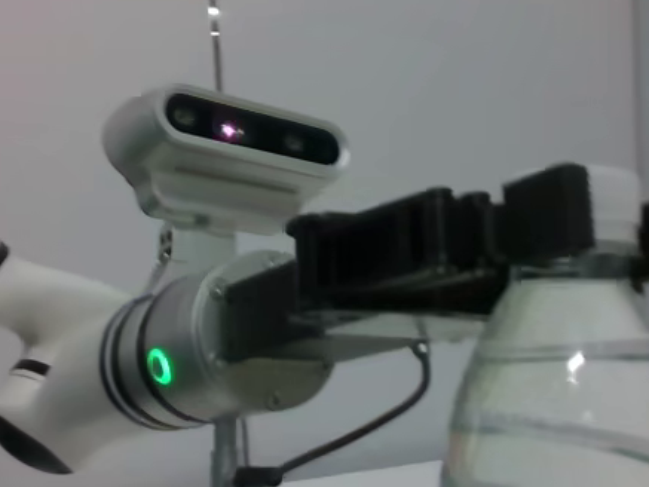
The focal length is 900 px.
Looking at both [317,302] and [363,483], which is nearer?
[317,302]

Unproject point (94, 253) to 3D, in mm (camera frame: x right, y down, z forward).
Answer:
(-184, 8, 742)

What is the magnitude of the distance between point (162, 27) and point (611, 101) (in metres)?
0.41

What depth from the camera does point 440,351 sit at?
800 mm

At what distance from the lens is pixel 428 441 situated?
80.1 cm

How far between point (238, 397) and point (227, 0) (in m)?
0.56

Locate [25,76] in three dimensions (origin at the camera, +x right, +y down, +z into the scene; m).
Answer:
(-0.230, -0.129, 0.725)

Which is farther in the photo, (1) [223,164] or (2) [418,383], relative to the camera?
(2) [418,383]

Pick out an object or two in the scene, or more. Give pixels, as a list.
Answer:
- bottle [572,410]

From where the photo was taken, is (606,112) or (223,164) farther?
(606,112)

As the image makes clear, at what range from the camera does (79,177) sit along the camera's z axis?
29.01 inches

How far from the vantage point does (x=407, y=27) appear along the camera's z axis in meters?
0.78

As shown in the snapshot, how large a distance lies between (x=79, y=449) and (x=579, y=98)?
2.024 ft

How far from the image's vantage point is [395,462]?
0.80 meters

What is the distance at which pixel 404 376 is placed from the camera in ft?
2.61

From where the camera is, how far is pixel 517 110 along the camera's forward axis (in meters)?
0.81

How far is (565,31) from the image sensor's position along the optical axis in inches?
31.95

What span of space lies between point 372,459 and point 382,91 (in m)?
0.32
